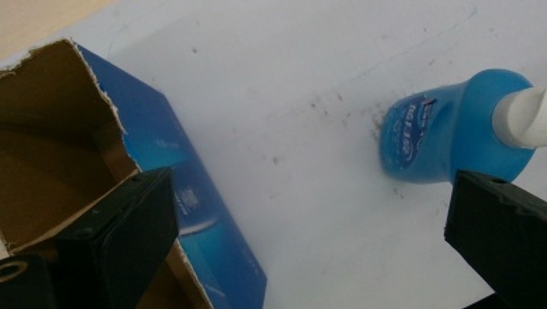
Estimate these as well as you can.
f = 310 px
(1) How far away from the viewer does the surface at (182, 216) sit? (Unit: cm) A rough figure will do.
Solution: 22 cm
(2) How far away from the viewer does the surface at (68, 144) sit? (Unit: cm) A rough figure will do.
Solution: 30 cm
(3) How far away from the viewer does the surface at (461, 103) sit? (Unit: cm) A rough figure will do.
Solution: 19 cm
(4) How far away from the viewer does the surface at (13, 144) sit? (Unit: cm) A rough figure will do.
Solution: 24 cm
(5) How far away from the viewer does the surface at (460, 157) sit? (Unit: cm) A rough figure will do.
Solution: 20 cm
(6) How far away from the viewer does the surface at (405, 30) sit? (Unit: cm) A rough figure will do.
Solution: 35 cm
